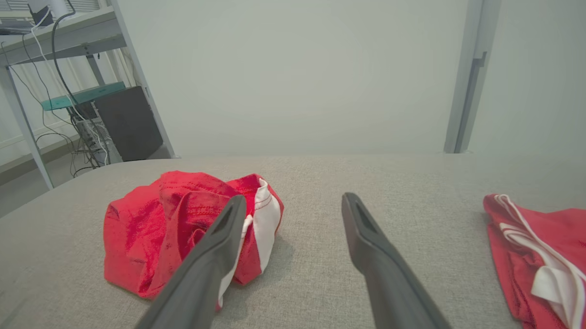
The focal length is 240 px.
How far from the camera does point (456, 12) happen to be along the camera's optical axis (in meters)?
0.570

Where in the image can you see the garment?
[164,219]

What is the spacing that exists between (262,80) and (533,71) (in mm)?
700

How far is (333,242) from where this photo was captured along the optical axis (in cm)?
24.8

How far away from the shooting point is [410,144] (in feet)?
2.381

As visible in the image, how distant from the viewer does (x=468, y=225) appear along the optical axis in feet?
0.836

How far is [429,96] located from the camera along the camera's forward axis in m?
0.658

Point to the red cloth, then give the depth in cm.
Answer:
[552,248], 18.6 cm

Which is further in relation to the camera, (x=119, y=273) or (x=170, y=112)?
(x=170, y=112)

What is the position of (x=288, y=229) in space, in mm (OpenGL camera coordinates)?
(-6, -76, -273)

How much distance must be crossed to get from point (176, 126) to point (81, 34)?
0.455 meters

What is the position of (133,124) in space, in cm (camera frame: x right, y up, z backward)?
(-96.5, 24.4, -143.3)

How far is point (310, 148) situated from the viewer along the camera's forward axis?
79.8 cm

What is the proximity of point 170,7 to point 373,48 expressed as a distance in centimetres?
57.9

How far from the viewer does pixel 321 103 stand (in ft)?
2.391

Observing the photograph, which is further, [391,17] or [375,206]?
[391,17]

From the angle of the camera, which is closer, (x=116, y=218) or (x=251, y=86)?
(x=116, y=218)

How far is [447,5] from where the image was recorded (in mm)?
569

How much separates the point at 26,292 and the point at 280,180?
34.0 centimetres
